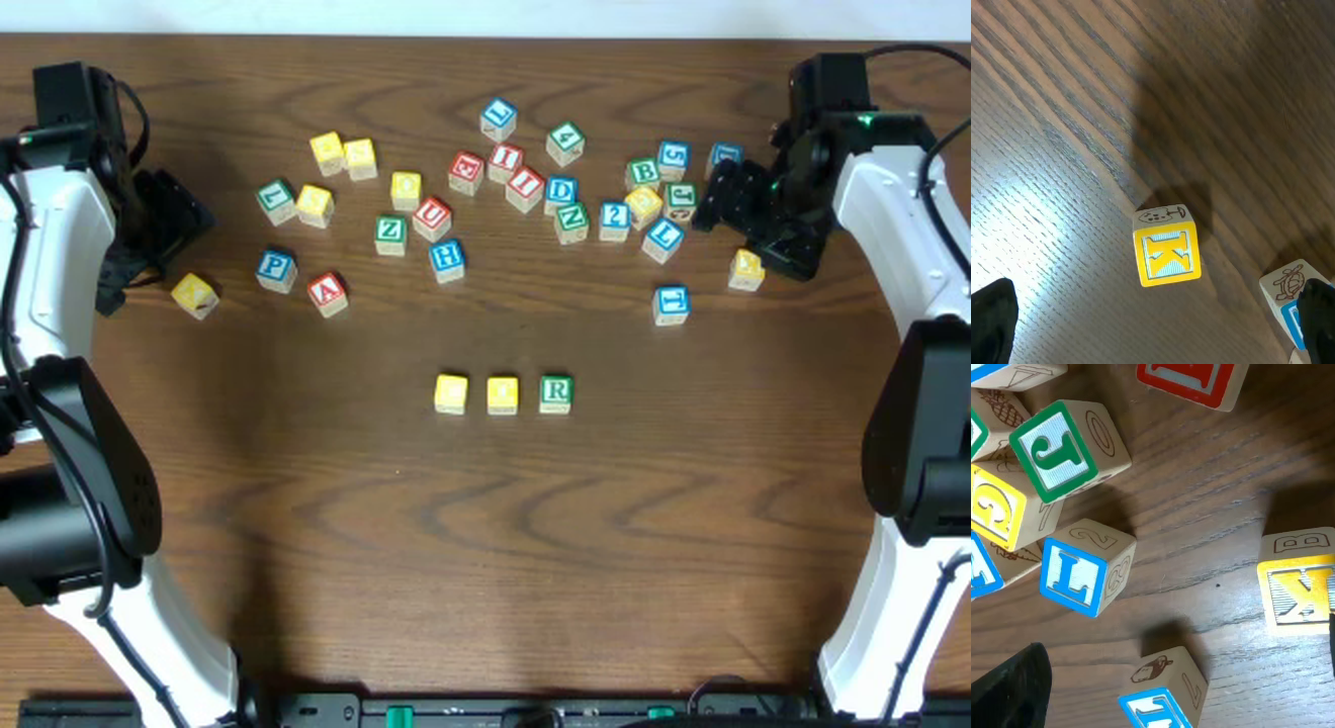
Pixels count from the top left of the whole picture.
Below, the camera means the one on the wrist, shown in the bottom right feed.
Please report the distance between the fingertips and the yellow cube near (1306, 592).
Approx. 2.0 in.
To point directly at the blue-faced cube near (1164, 688), which way does the arm need to shift in the wrist camera view, upward or downward?
Down.
How far away along the pointing direction is the blue-faced cube near (1164, 688) from the gripper fingertips?
Approx. 1.4 in.
